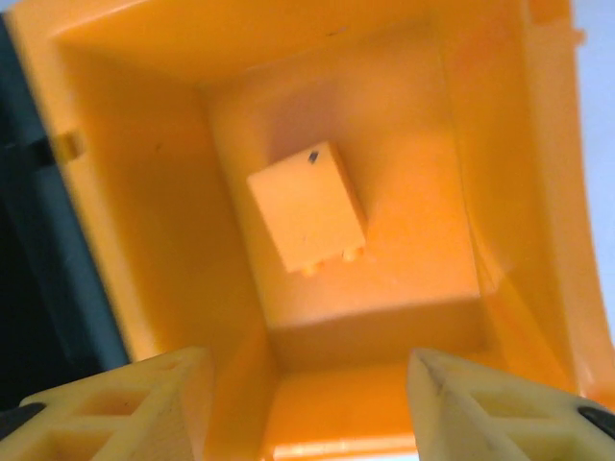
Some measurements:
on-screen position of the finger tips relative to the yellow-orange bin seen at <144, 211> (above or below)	below
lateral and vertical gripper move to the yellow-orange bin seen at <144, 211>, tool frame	left 4.9 centimetres, up 2.8 centimetres
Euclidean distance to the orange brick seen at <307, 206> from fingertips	5.8 centimetres
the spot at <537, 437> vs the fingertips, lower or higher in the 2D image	lower
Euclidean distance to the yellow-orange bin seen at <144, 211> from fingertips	6.4 centimetres
